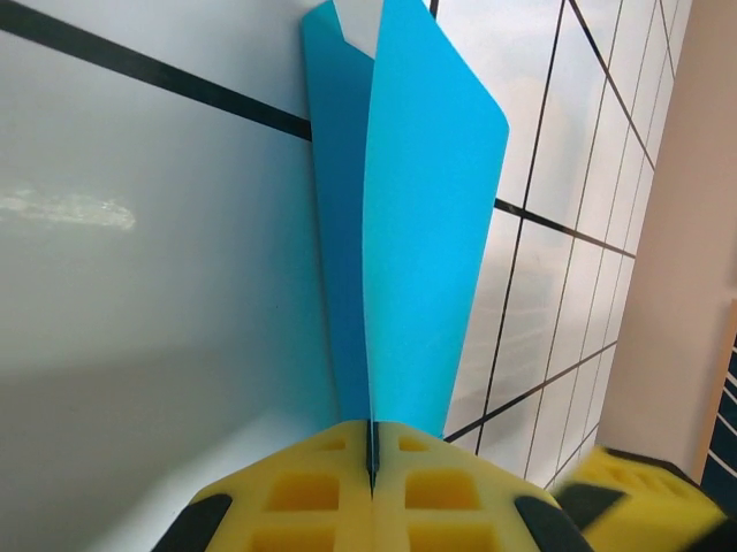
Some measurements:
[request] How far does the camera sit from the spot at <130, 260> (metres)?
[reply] 0.074 metres.
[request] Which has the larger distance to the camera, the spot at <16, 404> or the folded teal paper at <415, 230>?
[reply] The folded teal paper at <415, 230>.
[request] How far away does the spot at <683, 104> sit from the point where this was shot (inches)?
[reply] 21.1 inches.
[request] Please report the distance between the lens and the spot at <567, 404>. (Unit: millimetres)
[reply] 372 millimetres.
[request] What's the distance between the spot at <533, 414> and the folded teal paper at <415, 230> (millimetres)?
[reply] 211 millimetres.
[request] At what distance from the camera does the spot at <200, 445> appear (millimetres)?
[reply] 92 millimetres.
